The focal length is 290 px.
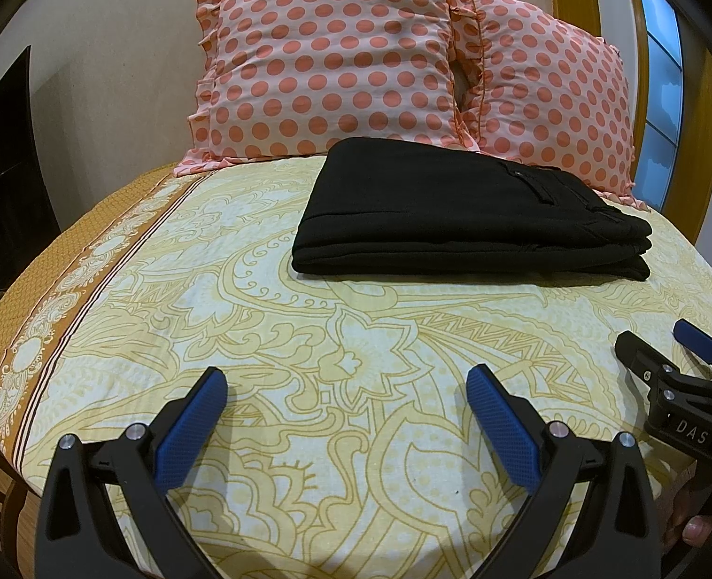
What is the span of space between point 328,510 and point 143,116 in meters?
0.77

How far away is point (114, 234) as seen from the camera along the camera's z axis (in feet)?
0.80

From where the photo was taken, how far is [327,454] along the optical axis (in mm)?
95

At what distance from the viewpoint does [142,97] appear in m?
0.41

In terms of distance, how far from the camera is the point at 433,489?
0.08 m

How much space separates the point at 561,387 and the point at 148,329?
0.729 feet

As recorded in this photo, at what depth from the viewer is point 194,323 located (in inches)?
5.57

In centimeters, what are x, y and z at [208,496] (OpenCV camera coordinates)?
(-5.4, 7.7, 7.7)

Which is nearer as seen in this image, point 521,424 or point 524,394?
point 521,424

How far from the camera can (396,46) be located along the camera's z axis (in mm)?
328

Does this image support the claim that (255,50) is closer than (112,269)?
No

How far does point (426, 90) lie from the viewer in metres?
0.37

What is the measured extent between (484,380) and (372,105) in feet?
1.34

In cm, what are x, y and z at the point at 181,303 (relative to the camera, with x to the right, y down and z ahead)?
(-10.5, 0.8, 15.3)

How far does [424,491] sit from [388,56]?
0.50 metres

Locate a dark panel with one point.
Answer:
(1, 171)

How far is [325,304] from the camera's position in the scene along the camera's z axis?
15.5 centimetres

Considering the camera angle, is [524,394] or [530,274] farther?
[530,274]
